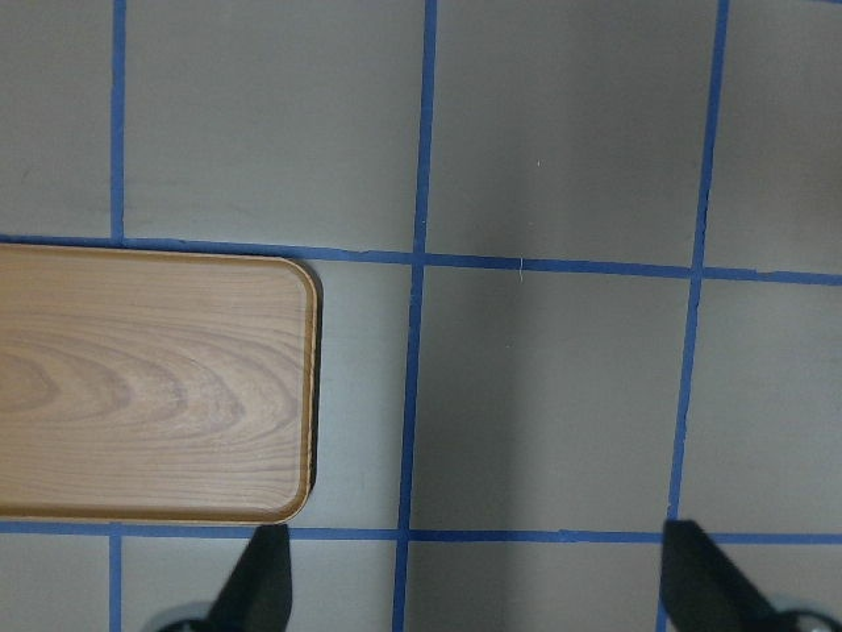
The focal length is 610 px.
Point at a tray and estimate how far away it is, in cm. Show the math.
Location: (159, 369)
Edge pixels: (153, 520), (159, 253)
Span in the image = sqrt((159 - 153)**2 + (520 - 253)**2) = 267 px
Physical span ~ 22.5 cm
Distance = focal length * physical span / span in the image = 610 * 22.5 / 267 = 51.4 cm
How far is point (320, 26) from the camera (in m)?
0.485
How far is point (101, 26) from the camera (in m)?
0.472
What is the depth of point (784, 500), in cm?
55.7
